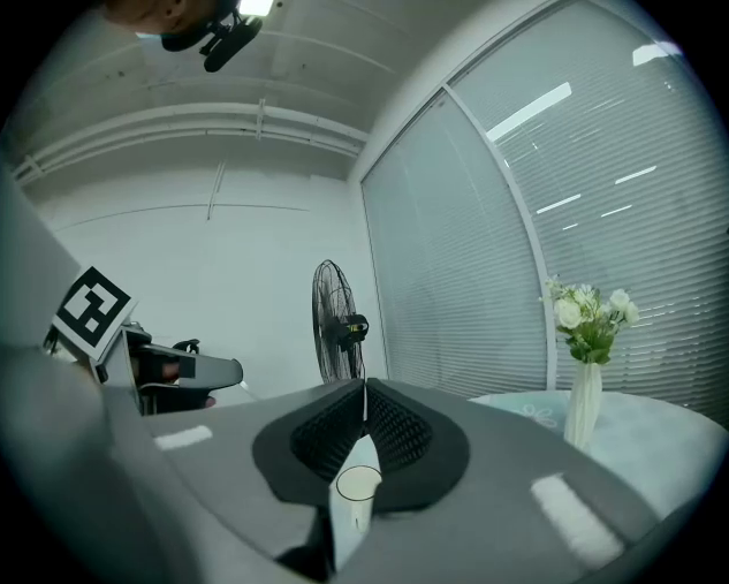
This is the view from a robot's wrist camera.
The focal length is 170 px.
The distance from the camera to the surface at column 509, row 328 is 60.0 centimetres.
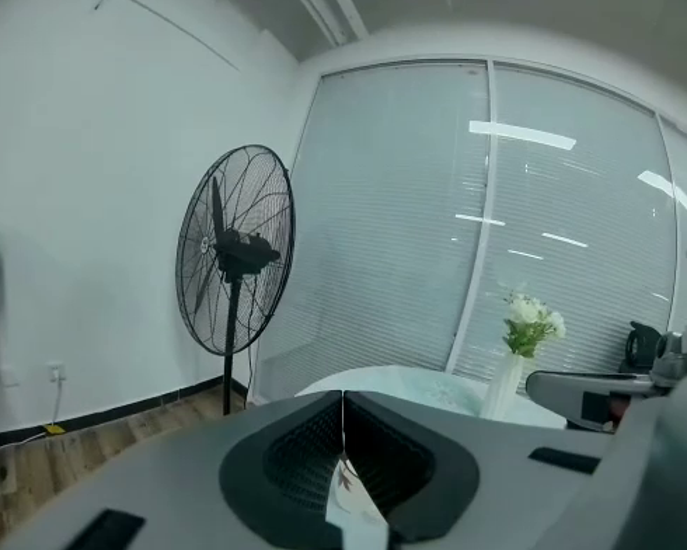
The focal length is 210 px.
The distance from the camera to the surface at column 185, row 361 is 111.6 centimetres.
